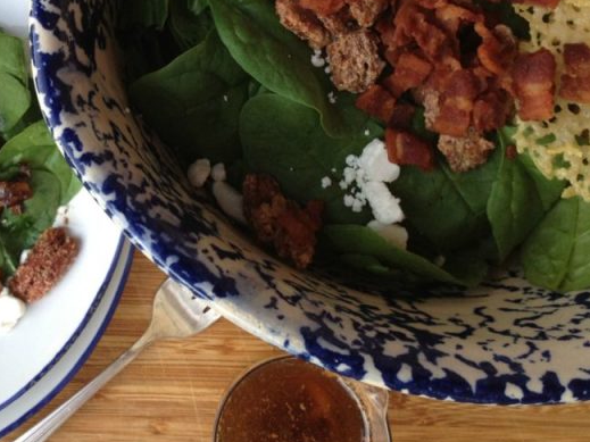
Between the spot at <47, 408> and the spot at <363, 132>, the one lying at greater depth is the spot at <47, 408>.
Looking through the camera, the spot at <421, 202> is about 52.8cm away.
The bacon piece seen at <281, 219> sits 51.6cm from the camera.
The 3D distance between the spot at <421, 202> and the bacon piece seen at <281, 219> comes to 5.5cm.
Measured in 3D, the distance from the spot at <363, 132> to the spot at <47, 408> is 20.6cm.
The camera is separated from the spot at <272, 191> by 52.5cm.
